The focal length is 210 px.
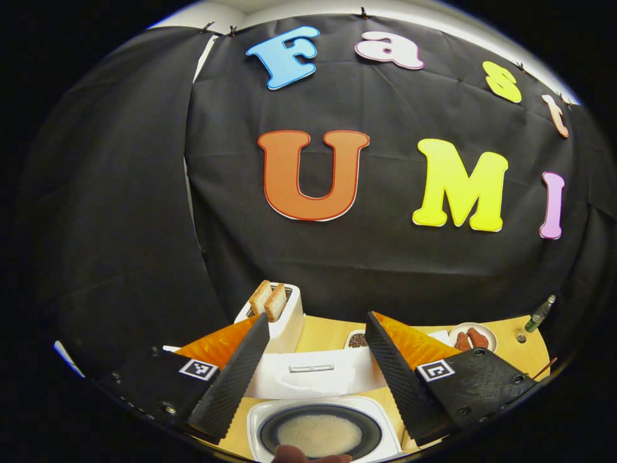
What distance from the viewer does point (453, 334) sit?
42.2cm

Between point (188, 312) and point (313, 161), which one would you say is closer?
point (313, 161)

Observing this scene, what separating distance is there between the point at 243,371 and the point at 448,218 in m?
0.619

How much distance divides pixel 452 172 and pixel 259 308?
642 mm

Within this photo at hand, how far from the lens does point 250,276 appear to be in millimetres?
721

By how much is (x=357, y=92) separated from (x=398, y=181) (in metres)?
0.323

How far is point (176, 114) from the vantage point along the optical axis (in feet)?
1.499

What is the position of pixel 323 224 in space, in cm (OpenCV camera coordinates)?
(4.4, -2.2, 59.2)

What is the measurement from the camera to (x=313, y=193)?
1.886 feet

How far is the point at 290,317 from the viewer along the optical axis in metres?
0.404

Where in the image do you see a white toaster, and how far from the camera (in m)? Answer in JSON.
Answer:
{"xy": [285, 318], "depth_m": 0.394}

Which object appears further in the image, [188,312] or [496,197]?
[188,312]

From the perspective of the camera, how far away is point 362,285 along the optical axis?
602 millimetres

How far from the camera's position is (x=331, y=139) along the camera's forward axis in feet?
1.682

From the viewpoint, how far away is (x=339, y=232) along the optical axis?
58.7 cm

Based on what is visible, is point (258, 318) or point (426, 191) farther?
point (426, 191)

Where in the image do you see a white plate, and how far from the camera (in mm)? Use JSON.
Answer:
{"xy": [473, 337], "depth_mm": 379}

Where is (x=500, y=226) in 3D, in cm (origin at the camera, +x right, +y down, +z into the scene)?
(60.7, -2.1, 43.6)

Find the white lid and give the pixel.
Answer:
(313,376)

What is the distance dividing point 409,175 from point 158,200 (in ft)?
2.446

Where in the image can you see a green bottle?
(539, 313)

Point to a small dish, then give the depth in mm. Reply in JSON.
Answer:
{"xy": [357, 339], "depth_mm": 468}

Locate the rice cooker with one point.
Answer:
(319, 435)
